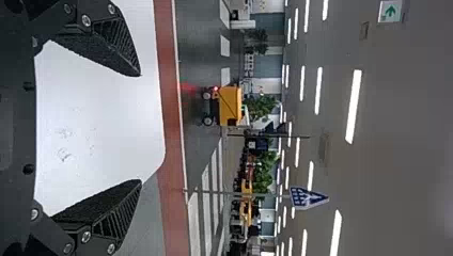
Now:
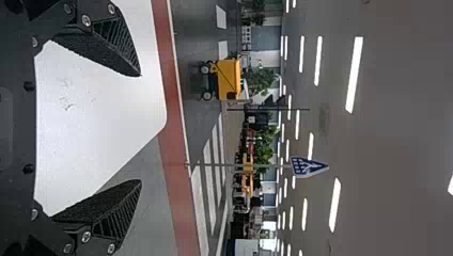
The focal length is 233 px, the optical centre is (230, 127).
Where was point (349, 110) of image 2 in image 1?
[349, 140]
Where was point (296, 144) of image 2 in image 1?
[296, 172]
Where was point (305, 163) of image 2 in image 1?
[304, 194]
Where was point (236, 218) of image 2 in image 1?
[233, 247]
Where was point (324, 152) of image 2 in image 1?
[324, 182]
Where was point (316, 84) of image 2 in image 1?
[316, 113]
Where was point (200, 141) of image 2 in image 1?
[199, 166]
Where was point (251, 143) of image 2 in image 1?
[251, 169]
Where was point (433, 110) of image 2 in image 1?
[433, 145]
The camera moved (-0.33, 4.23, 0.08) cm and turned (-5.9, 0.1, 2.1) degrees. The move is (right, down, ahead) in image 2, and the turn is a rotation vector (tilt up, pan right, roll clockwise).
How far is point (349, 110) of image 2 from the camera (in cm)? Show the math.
Same point in image 1: (349, 140)
Lens distortion: small
With the camera's turn undone = (349, 140) rotated by (5.9, -0.1, -2.1) degrees = (349, 112)
Parallax in y = 112 - 110 = 2 px, too small to triangulate
Estimated depth ~ 398.2 cm
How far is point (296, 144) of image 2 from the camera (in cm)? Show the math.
Same point in image 1: (296, 172)
Lens distortion: small
With the camera's turn undone = (296, 172) rotated by (5.9, -0.1, -2.1) degrees = (296, 145)
Parallax in y = 145 - 144 = 1 px, too small to triangulate
Estimated depth ~ 905.6 cm
